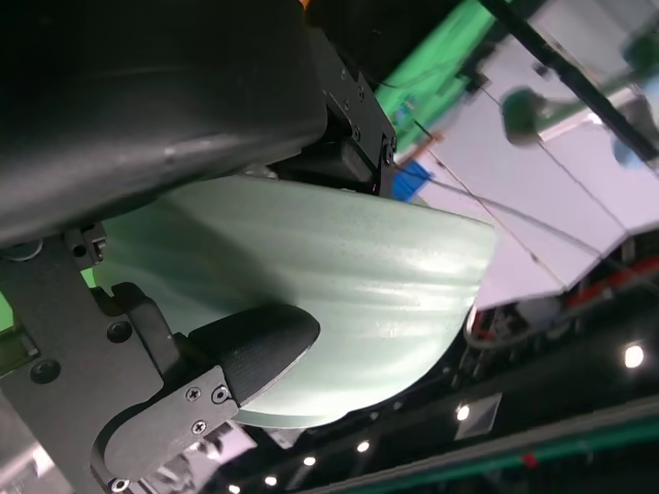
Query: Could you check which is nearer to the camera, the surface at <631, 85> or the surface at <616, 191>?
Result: The surface at <631, 85>.
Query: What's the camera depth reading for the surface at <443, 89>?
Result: About 1.075 metres.
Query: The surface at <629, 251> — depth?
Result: About 3.901 metres.
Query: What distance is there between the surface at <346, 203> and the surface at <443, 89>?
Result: About 1.104 metres.
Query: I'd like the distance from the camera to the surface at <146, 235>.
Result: About 0.099 metres.
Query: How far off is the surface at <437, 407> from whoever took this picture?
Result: About 4.260 metres.
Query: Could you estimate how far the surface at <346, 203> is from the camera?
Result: About 0.093 metres.
